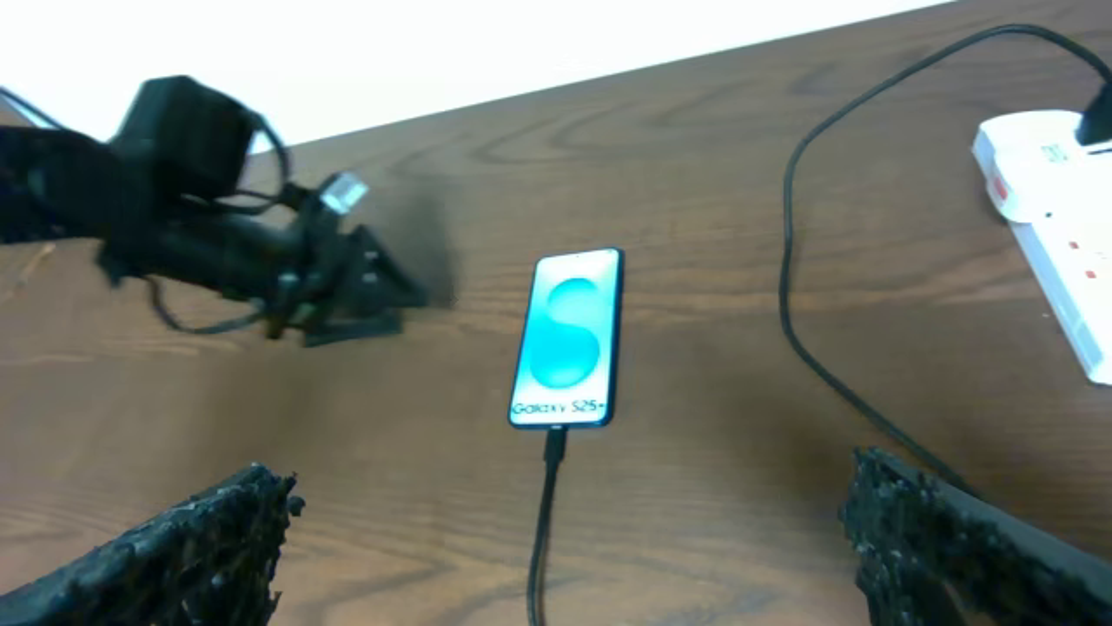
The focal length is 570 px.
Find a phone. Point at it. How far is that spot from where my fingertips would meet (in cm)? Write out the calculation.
Where the fingertips would meet: at (549, 518), depth ~ 9.5 cm
Phone: at (562, 397), depth ~ 40.0 cm
Forward = object depth - fingertip depth = 40.0 - 9.5 = 30.5 cm
Right of the fingertips ~ 0.8 cm
Down from the fingertips ~ 2.6 cm
Straight-line distance = sqrt(forward**2 + right**2 + down**2) = sqrt(30.5**2 + 0.8**2 + 2.6**2) = 30.6 cm
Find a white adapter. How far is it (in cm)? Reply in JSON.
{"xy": [1048, 173], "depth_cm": 32.8}
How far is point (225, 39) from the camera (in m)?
0.66
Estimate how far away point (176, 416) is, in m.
0.54
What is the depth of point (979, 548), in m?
0.07
